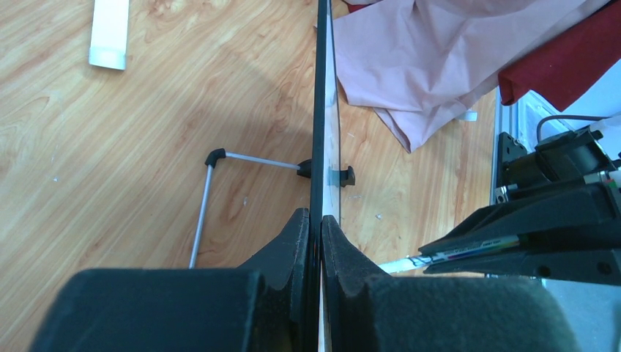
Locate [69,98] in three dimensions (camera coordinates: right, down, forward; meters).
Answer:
(-0.230, -0.075, 0.292)

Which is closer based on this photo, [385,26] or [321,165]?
[321,165]

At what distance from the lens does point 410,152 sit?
477 millimetres

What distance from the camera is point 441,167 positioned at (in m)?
0.50

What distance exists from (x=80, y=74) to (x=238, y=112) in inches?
6.11

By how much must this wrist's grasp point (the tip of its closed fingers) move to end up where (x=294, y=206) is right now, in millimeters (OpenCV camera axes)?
(-24, 12, 208)

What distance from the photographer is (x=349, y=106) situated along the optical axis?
0.46 m

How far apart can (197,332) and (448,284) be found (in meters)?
0.03

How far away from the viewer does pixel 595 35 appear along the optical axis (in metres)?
0.35

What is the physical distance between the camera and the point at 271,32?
440 mm

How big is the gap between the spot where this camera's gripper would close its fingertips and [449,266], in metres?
0.15

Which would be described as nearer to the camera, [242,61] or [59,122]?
[59,122]

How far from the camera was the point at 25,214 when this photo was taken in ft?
0.81

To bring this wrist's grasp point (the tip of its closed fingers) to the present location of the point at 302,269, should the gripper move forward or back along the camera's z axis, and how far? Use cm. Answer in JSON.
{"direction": "back", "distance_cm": 6.5}

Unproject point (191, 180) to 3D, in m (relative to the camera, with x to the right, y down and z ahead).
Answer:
(-0.125, 0.001, 0.316)

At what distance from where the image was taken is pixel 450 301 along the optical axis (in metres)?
0.03

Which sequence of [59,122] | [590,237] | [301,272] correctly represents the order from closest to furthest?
[301,272], [590,237], [59,122]

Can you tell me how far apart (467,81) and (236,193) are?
35.1 cm

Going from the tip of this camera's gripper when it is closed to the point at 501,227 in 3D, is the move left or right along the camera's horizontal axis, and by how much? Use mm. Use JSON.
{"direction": "right", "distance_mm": 135}

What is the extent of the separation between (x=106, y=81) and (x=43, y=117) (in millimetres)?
65

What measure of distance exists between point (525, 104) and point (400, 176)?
0.47 meters

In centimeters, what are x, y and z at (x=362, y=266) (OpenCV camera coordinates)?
(1.2, 2.3, 8.3)

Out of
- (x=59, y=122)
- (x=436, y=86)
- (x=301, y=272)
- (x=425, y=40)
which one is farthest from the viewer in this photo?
(x=425, y=40)

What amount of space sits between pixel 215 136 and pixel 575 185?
31.8cm

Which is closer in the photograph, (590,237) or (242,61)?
(590,237)

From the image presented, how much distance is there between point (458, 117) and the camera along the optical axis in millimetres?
541

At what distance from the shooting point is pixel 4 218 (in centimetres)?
24.1
